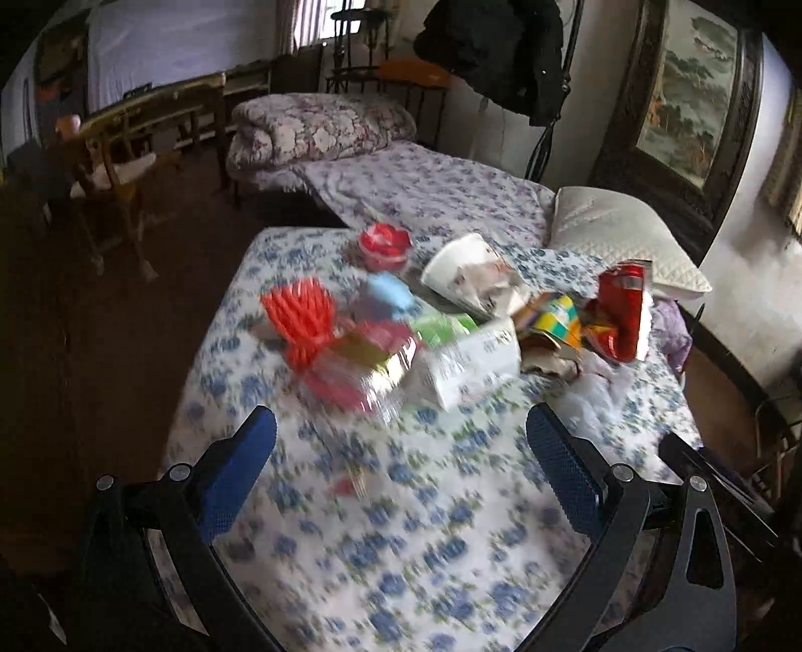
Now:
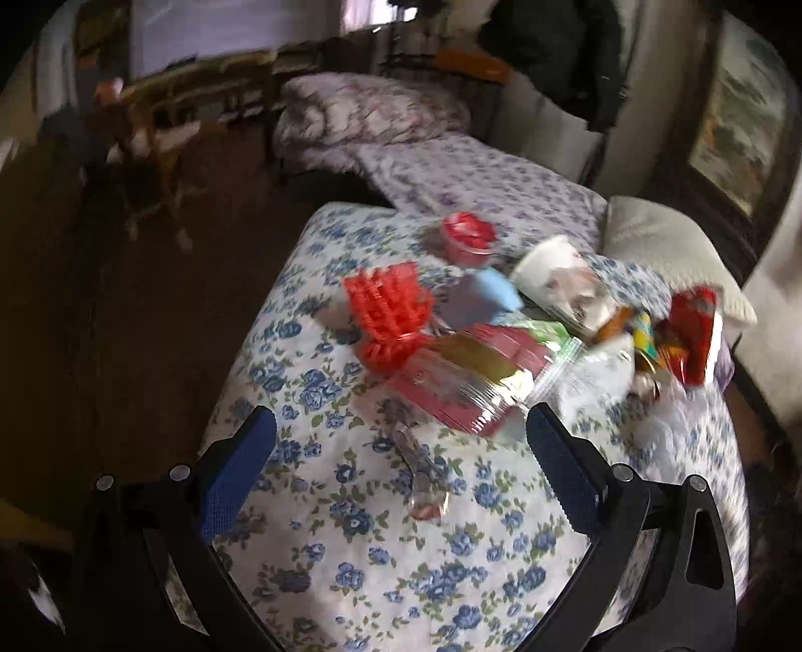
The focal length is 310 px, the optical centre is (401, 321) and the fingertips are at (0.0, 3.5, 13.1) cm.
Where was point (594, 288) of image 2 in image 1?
[508, 278]
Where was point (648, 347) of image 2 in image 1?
[555, 328]
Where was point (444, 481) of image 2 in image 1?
[360, 461]
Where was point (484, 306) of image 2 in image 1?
[379, 307]
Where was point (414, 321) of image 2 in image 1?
[319, 326]
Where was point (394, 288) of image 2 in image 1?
[299, 300]
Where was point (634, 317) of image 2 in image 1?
[550, 301]
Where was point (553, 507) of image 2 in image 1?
[468, 483]
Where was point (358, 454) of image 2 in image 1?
[287, 442]
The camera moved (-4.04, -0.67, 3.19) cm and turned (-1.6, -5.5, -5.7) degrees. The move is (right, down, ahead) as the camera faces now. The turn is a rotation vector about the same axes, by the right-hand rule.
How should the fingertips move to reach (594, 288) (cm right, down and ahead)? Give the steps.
In image 1: (508, 278)
Lens distortion: too large to triangulate
Depth ≈ 23.1 cm
Right of the camera ≈ 16.8 cm
Down from the camera ≈ -2.8 cm
Offset = (right, down, depth) - fingertips = (16.8, -2.8, 23.1) - (0.0, 3.5, 13.1) = (16.8, -6.3, 10.0) cm
Between the fingers? no
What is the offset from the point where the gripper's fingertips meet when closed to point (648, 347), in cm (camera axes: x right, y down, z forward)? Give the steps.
In image 1: (555, 328)
Lens distortion: too large to triangulate
Depth ≈ 16.2 cm
Right of the camera ≈ 17.0 cm
Down from the camera ≈ 1.8 cm
Offset = (right, down, depth) - fingertips = (17.0, 1.8, 16.2) - (0.0, 3.5, 13.1) = (17.0, -1.7, 3.1) cm
Between the fingers? no
